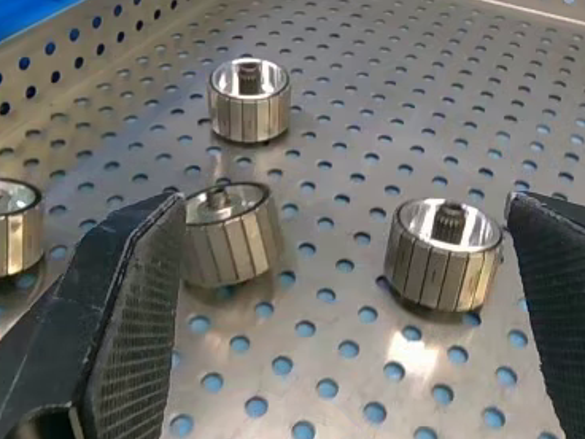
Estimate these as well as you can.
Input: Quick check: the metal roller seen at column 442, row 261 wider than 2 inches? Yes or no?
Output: no
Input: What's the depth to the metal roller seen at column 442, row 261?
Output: Looks like 201 millimetres.
